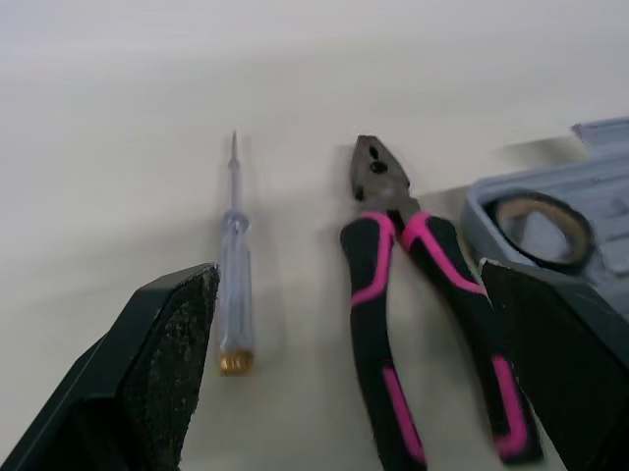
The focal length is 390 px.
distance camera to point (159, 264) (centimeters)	16.0
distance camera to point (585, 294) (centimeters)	7.1
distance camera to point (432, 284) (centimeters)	16.2
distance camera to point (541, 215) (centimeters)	17.6
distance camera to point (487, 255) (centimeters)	16.5
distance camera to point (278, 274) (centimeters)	16.1
